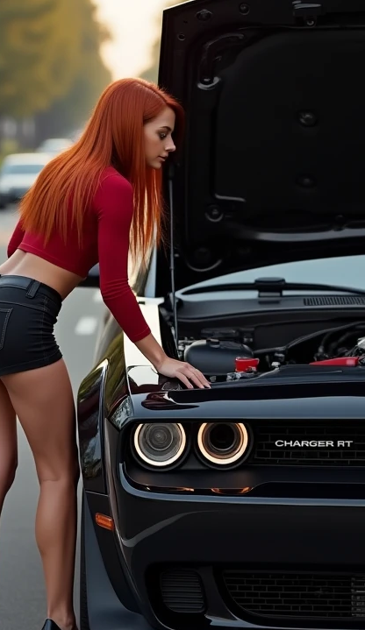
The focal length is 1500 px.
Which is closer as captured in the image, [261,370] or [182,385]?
[182,385]

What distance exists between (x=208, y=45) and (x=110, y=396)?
1.36m

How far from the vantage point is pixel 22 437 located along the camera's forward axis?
333 inches

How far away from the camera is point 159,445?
3.89 m

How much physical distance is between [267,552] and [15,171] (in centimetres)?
3387

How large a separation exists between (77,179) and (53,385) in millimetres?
588

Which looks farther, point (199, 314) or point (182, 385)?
point (199, 314)

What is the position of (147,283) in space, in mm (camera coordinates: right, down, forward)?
(-124, -113, 5380)

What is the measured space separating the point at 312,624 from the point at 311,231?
191 centimetres

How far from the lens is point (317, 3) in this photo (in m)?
4.72

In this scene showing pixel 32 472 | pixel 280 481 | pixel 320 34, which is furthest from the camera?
pixel 32 472

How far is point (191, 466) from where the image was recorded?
3.87 m

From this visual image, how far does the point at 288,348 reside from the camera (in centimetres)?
503

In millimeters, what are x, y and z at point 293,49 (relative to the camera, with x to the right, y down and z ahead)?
(368, -881, 4973)

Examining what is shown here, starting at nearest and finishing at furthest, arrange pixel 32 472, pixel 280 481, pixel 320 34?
pixel 280 481
pixel 320 34
pixel 32 472

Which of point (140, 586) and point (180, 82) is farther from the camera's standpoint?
point (180, 82)

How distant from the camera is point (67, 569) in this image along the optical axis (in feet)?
14.0

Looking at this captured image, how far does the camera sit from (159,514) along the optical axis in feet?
12.5

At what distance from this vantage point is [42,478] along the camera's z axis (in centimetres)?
431

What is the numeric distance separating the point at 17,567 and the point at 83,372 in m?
4.66

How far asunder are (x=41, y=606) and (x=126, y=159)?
169cm

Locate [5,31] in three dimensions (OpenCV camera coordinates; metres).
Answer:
(-6.92, -11.09, 58.53)

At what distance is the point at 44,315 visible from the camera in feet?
13.7
